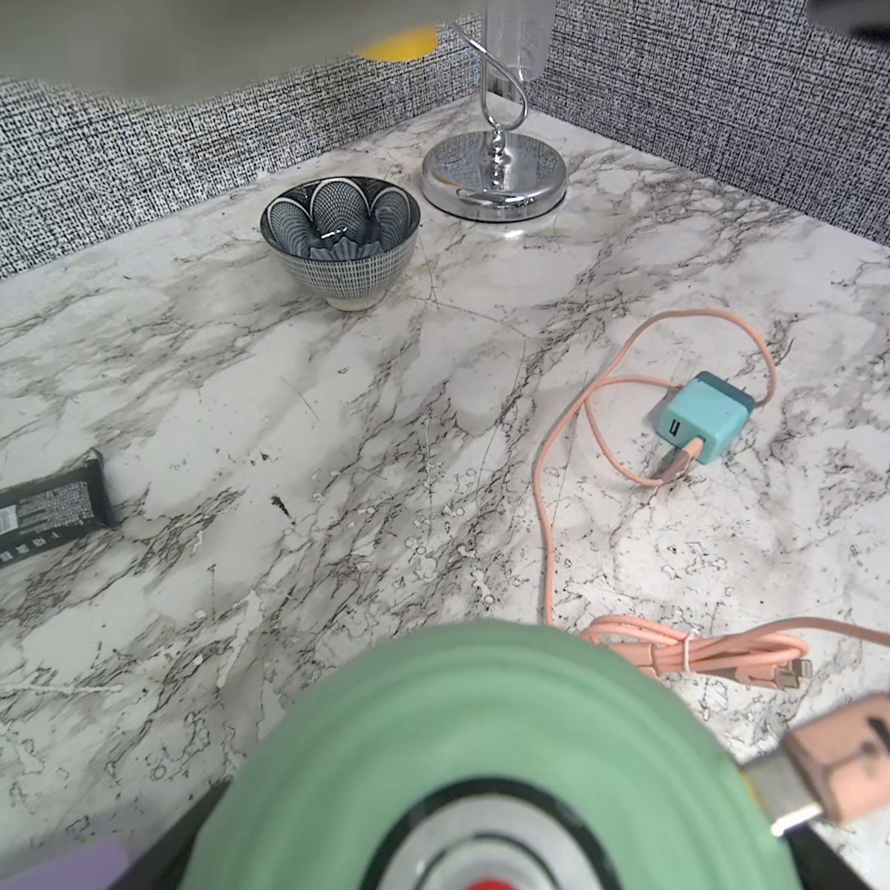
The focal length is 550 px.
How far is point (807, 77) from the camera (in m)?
0.527
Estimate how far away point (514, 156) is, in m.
0.533
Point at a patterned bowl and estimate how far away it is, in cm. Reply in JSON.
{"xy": [339, 225], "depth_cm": 43.0}
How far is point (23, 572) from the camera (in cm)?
28.2
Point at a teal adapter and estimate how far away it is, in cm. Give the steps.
Pixel: (703, 420)
Edge pixels: (680, 450), (723, 379)
Span in pixels = sqrt((723 - 680)**2 + (450 - 379)**2) = 83 px
True span ~ 4.9 cm
Distance = focal length * true span / span in pixels = 550 * 4.9 / 83 = 32.5 cm
